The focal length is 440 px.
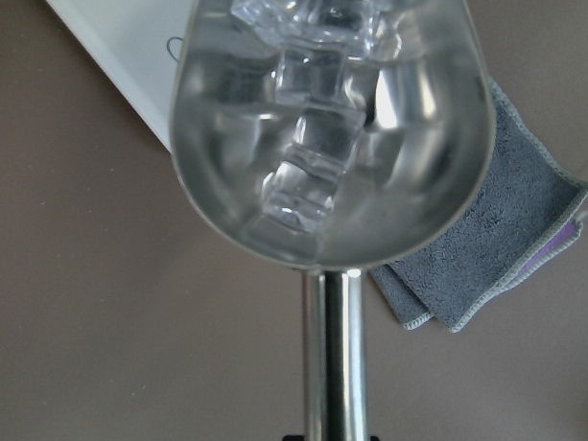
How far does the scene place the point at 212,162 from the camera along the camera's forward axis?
6.02 inches

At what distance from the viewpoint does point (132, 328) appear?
0.28 m

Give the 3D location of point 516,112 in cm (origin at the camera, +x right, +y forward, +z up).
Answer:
(13.9, 27.8, 6.8)

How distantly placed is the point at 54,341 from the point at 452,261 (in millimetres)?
257

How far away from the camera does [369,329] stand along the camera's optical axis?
29.3 cm

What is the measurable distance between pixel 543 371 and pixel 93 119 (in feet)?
1.11

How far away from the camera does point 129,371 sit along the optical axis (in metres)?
0.28

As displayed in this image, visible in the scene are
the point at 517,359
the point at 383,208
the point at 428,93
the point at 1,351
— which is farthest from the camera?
the point at 517,359

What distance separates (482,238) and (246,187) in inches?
7.58

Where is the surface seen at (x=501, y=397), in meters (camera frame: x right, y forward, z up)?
(0.142, 0.304, -0.121)

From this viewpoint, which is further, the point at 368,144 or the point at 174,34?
the point at 174,34

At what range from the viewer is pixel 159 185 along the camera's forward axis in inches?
10.79

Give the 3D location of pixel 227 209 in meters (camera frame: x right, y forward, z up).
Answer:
(-0.022, 0.146, 0.004)

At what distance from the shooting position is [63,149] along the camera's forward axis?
268 mm

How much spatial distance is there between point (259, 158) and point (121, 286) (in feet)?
0.57

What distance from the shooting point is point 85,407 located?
0.29m

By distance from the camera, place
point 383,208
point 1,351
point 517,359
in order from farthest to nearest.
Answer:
point 517,359, point 1,351, point 383,208

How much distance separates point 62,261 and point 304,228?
0.20 meters

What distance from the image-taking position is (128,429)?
0.29 meters

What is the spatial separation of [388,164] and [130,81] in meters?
0.18

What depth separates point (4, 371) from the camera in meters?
0.28

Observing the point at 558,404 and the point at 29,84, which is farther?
the point at 558,404
